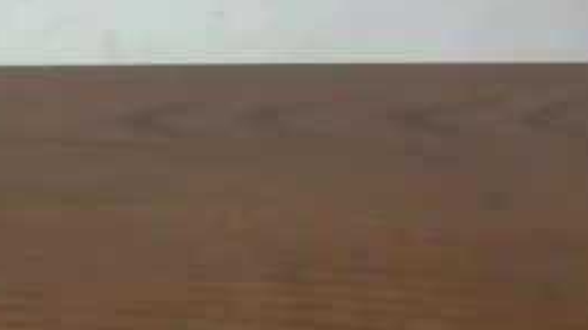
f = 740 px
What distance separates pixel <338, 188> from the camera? about 18.0 in
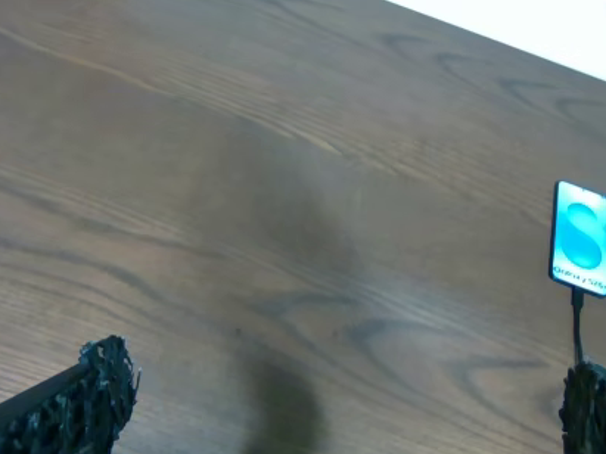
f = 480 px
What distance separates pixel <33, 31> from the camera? about 24.7 in
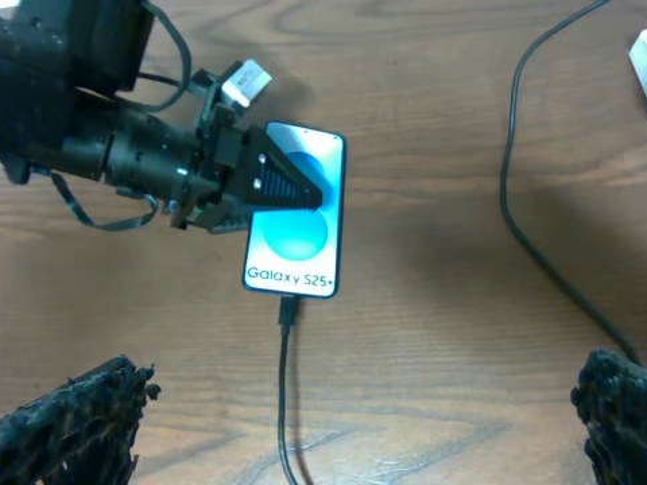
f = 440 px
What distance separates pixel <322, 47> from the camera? about 18.3 in
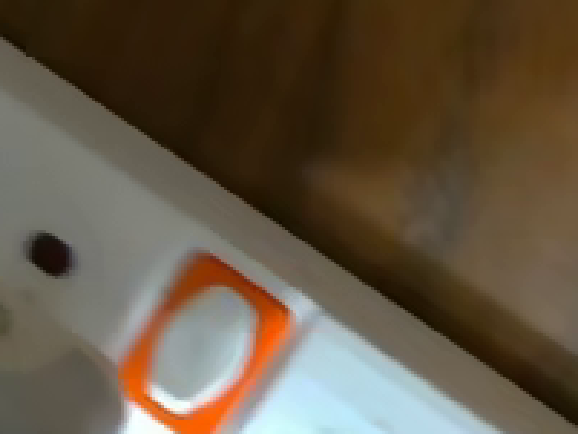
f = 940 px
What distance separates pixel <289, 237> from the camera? about 5.3 in
